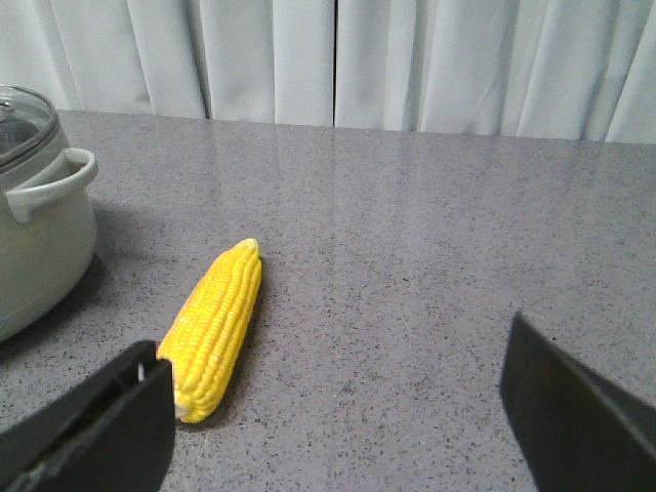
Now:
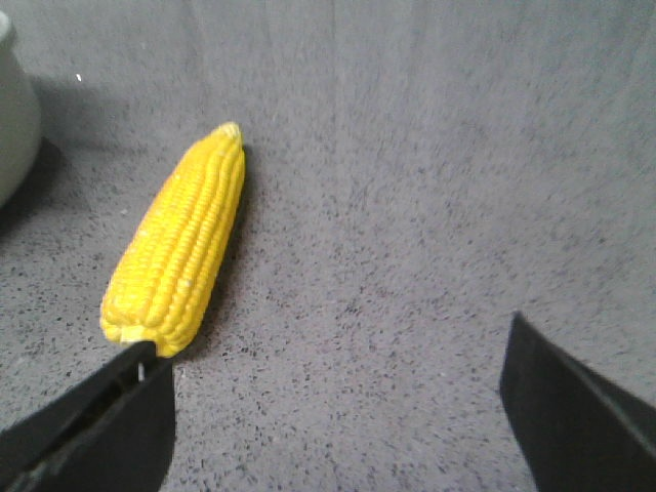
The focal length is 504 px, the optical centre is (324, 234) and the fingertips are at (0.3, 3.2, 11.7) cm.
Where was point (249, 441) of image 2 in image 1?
out of view
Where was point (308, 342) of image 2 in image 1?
[310, 415]
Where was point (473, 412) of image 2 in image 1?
[447, 473]
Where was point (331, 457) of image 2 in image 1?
out of view
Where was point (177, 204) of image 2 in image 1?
[210, 298]
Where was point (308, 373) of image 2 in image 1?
[310, 440]
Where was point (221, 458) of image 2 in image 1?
out of view
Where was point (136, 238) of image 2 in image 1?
[176, 323]
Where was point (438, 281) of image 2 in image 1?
[419, 368]
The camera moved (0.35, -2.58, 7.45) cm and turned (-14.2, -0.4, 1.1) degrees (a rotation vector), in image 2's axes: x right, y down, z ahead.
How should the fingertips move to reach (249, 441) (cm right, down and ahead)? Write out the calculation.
Same point in image 1: out of view, so can't triangulate
Depth by eye ≈ 24.5 cm
Right of the camera = (x - centre x) × depth / focal length = (249 - 324) × 24.5 / 504 = -3.6 cm
Down from the camera = (y - centre y) × depth / focal length = (441 - 234) × 24.5 / 504 = 10.1 cm
Offset = (right, down, depth) - fingertips = (-3.6, 10.1, 24.5) - (0.3, 3.2, 11.7) = (-3.9, 6.9, 12.8) cm
Would the fingertips close on that exact spot? no
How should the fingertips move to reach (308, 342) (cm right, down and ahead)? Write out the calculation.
Same point in image 1: (310, 415)
Lens distortion: small
With the camera's turn undone = (310, 415) rotated by (14.2, 0.4, -1.1) degrees = (316, 283)
Shift in y = 283 - 342 = -59 px
Pixels from centre = 283 - 234 = 49 px
Depth = (focal length × move down - pixels from centre × move ahead) / shift = (504 × (-2.58) - 49 × 7.45) / (-59) = (-1300.32 - 365.05) / (-59) = -1665.37 / (-59) = 28.2 cm
Right of the camera = (x - centre x) × depth / focal length = (308 - 324) × 28.2 / 504 = -0.9 cm
Down from the camera = (y - centre y) × depth / focal length = (342 - 234) × 28.2 / 504 = 6.0 cm
Offset = (right, down, depth) - fingertips = (-0.9, 6.0, 28.2) - (0.3, 3.2, 11.7) = (-1.2, 2.8, 16.5) cm
Would the fingertips close on that exact spot? no
